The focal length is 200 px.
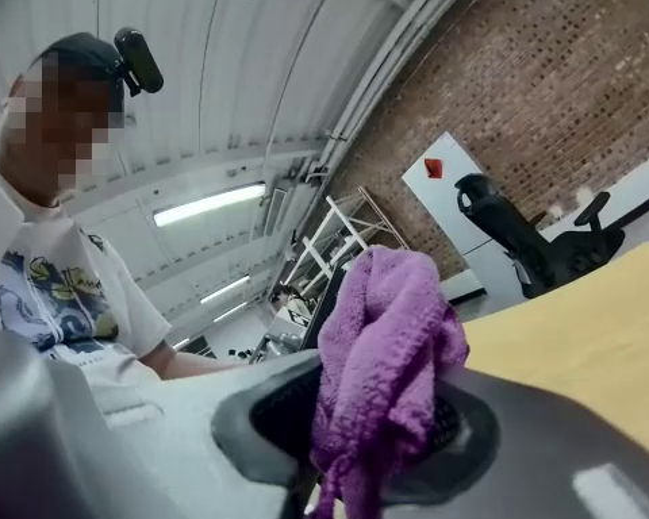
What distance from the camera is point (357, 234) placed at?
2.013 meters

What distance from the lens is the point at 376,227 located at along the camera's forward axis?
2.237 m

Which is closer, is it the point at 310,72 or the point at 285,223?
the point at 310,72

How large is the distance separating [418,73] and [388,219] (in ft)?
5.172

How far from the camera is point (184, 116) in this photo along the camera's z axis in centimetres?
126.9

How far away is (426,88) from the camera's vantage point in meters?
1.404

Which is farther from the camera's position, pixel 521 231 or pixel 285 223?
pixel 285 223

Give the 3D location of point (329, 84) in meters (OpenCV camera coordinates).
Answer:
(-0.006, -1.740, 1.692)

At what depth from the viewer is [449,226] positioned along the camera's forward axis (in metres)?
1.311

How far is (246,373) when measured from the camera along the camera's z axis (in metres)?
0.080

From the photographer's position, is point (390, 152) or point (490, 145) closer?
point (490, 145)

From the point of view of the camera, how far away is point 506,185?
1.269 meters

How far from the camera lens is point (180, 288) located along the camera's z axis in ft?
11.589

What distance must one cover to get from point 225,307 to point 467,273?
16.624 ft

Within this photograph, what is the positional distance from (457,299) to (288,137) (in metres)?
2.654

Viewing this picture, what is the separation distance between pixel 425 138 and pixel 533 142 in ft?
3.133

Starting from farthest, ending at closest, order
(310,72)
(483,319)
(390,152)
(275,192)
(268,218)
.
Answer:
1. (268,218)
2. (275,192)
3. (390,152)
4. (310,72)
5. (483,319)

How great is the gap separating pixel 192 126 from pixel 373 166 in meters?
1.832

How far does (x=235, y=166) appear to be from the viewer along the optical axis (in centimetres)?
188.0

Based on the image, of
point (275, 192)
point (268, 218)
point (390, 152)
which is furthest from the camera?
point (268, 218)

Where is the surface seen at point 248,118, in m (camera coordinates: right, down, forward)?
(-0.722, -1.262, 1.627)

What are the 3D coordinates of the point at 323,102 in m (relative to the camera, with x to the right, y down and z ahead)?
(-0.053, -1.664, 1.877)

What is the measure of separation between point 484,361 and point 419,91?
7.165 feet
